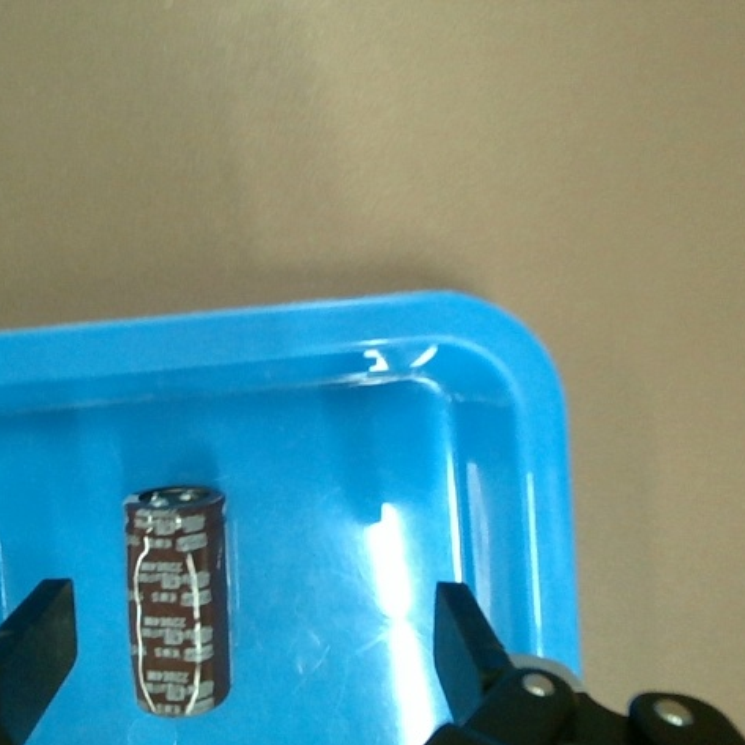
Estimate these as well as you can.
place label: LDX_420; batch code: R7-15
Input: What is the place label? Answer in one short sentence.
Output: The place label is LDX_420.
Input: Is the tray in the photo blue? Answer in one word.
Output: Yes
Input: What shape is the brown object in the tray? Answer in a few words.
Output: A cylinder
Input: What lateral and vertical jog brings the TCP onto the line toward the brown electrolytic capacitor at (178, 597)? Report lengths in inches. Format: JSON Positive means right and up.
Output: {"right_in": -0.8, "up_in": 0.2}
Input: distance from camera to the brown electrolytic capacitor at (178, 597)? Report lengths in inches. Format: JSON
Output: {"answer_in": 6.4}
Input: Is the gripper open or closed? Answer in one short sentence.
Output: The gripper is open.
